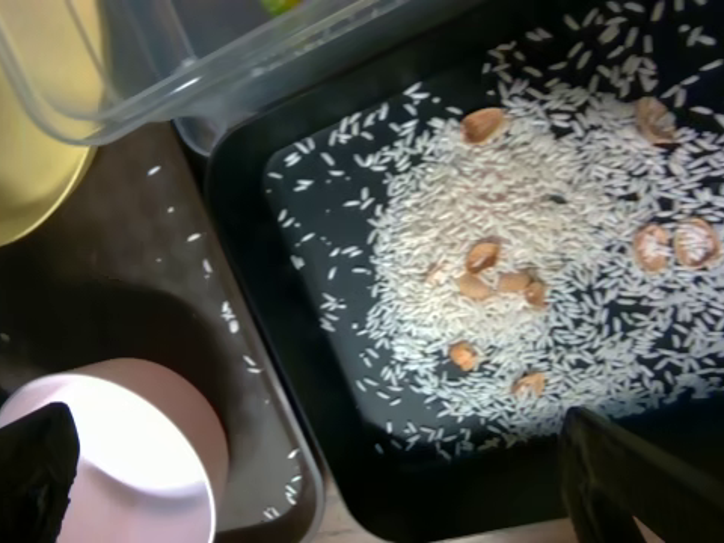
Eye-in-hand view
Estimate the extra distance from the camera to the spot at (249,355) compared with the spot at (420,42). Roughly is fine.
About 5 cm.
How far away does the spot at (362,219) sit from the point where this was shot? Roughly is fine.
About 22 cm.
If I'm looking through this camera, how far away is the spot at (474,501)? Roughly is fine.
About 22 cm.
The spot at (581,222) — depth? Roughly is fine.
About 20 cm.
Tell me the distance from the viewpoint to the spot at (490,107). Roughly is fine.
About 20 cm.
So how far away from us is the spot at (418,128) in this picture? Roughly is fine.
About 21 cm.
